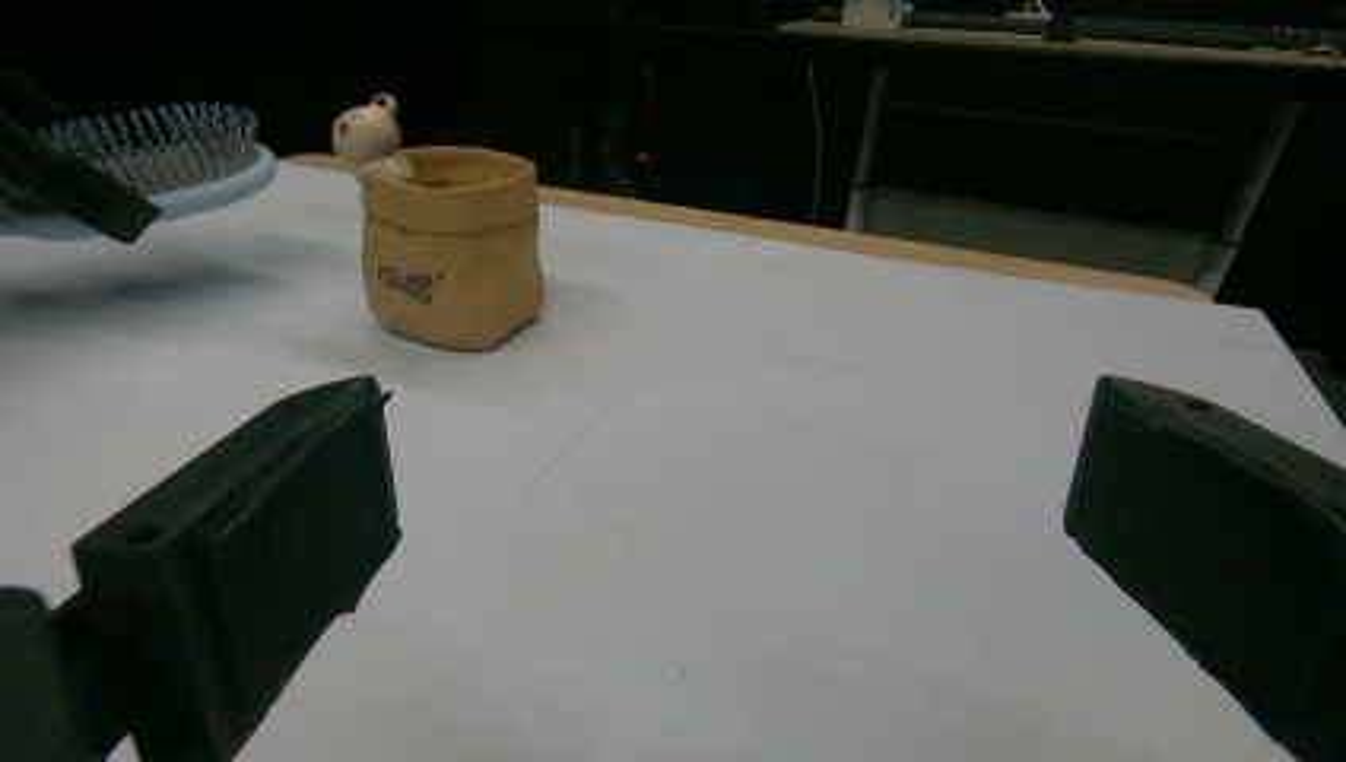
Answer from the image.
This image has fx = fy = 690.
> Which half of the photo, left or right, would you crop off to keep the hairbrush?
right
> Which border of the frame, left or right, lies furthest from the hairbrush?
right
